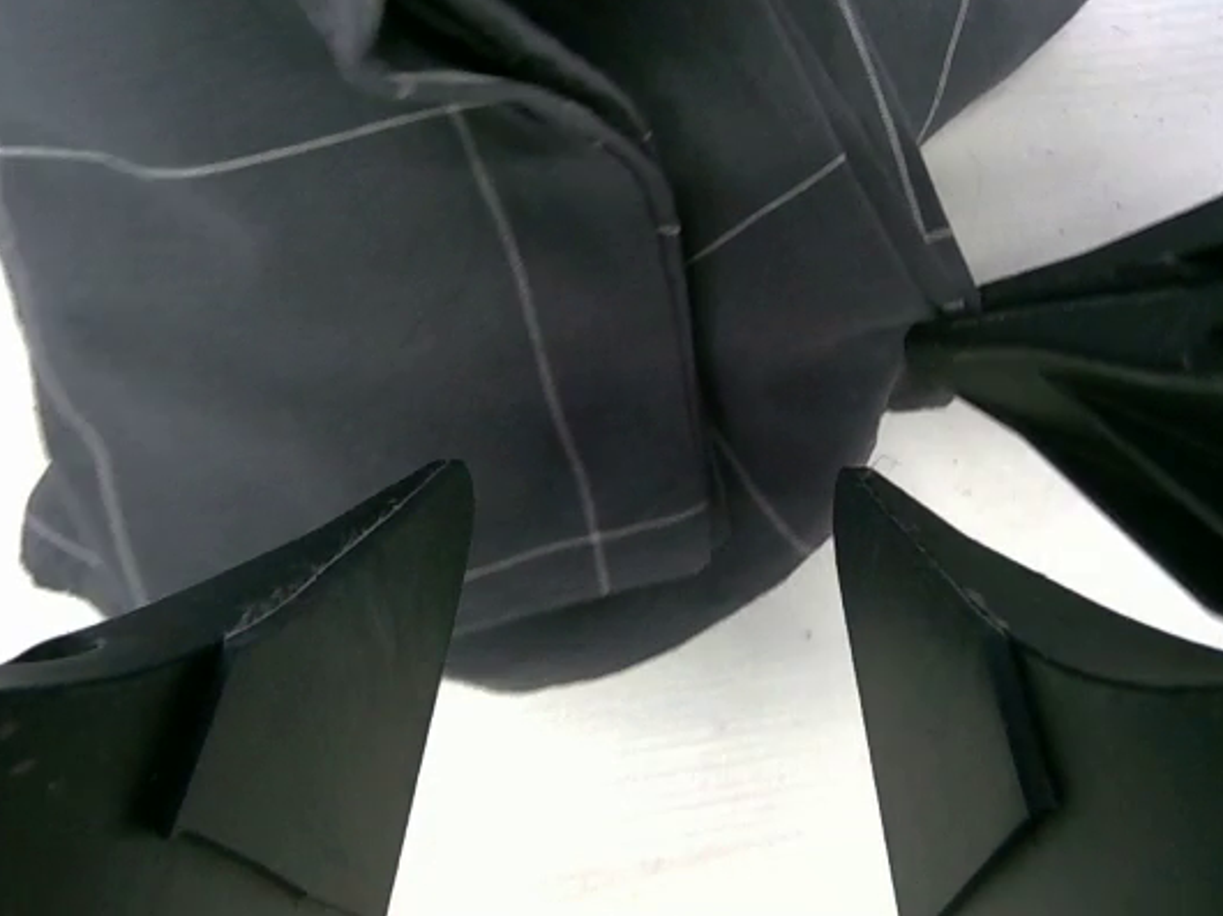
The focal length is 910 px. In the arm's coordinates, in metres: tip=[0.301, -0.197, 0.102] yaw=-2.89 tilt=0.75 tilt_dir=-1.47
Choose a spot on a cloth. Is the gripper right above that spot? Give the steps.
Cloth: at (404, 141)
Going straight down, the gripper lands at: (634, 440)
Gap right in the picture ≈ -0.039 m
Gap up in the picture ≈ 0.056 m
Picture right, in the arm's axes = (cos(yaw), sin(yaw)) = (cos(-2.89), sin(-2.89)) = (-0.969, -0.249)
Picture up, in the arm's axes = (-sin(yaw), cos(yaw)) = (0.249, -0.969)
Move = gap right × picture right + gap up × picture up = -0.039 × (-0.969, -0.249) + 0.056 × (0.249, -0.969) = (0.052, -0.045) m
New position = tip + move = (0.301, -0.197) + (0.052, -0.045) = (0.353, -0.242) m
Length of the move = √(0.052² + (-0.045)²) = 0.069 m
Lined up (within 0.02 m)? 0.069 ≥ 0.02, so no
